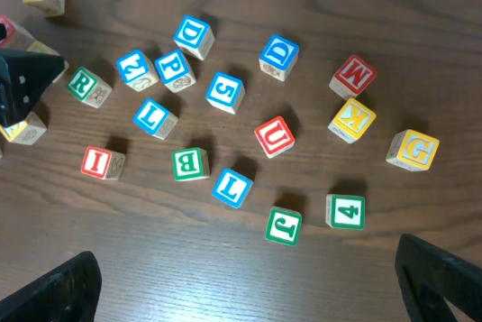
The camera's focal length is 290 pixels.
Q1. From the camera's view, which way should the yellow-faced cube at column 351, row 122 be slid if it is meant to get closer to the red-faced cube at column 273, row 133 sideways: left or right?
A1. Left

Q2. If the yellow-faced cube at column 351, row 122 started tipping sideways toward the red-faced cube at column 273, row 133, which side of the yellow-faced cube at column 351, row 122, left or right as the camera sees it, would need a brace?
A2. Left

